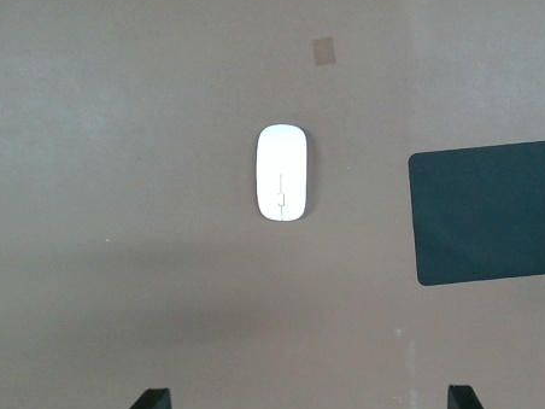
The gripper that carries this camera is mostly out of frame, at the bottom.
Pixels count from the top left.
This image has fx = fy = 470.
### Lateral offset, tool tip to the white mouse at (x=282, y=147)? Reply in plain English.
The lateral shift required before the jaws line up with the white mouse at (x=282, y=147) is 5.9 cm to the left.

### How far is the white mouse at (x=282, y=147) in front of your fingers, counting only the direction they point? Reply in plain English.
The axial distance from the jaws to the white mouse at (x=282, y=147) is 39.2 cm.

